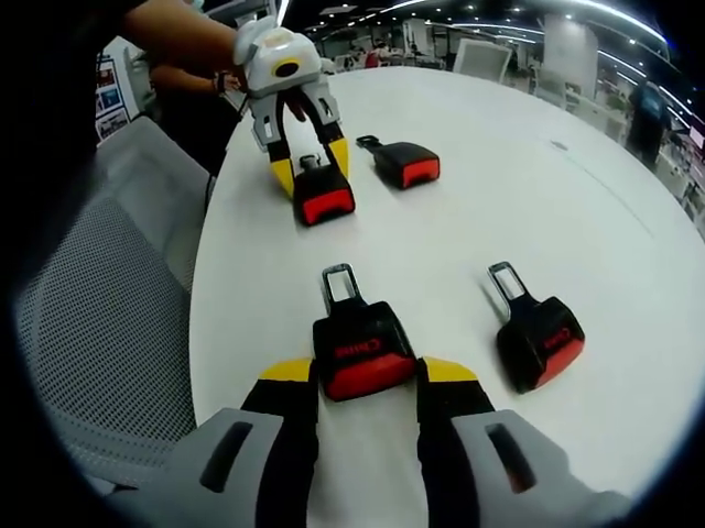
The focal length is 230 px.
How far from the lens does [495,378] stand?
108 millimetres

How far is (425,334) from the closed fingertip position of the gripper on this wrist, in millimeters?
41

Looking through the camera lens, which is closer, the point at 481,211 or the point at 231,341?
the point at 231,341

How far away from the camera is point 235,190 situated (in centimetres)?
29.7

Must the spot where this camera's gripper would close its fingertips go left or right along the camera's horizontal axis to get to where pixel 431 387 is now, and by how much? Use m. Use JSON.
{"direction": "right", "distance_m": 0.024}

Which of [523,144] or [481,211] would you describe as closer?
[481,211]

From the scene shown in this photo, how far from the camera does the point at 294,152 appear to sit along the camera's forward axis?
34.4cm

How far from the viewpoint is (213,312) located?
167mm

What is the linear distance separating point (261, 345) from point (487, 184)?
0.876 ft

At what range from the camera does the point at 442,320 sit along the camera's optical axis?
0.457 feet

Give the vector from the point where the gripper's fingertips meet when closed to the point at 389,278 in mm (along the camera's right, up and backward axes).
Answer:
(17, 48, -41)

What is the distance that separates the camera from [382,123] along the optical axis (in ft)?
1.224

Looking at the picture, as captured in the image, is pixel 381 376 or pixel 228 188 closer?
pixel 381 376

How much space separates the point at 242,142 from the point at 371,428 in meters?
0.601

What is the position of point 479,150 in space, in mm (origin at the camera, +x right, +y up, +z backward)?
(170, 156, -276)

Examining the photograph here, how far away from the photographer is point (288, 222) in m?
0.225

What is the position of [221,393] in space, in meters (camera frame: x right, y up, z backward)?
(-0.098, -0.095, -0.122)

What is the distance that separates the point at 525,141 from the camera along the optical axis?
29.5cm

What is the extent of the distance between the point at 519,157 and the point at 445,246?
228 mm

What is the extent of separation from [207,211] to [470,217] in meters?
0.330

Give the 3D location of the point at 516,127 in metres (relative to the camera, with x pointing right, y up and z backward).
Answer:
(0.319, 0.271, -0.341)

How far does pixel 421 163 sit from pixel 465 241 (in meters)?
0.093

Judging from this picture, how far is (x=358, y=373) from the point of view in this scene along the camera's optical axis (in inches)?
4.01

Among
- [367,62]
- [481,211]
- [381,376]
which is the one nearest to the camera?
[381,376]

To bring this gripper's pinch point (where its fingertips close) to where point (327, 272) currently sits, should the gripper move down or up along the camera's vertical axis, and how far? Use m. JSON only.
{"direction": "up", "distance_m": 0.052}

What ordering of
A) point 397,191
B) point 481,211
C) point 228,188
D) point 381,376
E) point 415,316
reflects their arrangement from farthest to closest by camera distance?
1. point 228,188
2. point 397,191
3. point 481,211
4. point 415,316
5. point 381,376

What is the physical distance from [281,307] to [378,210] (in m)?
0.122
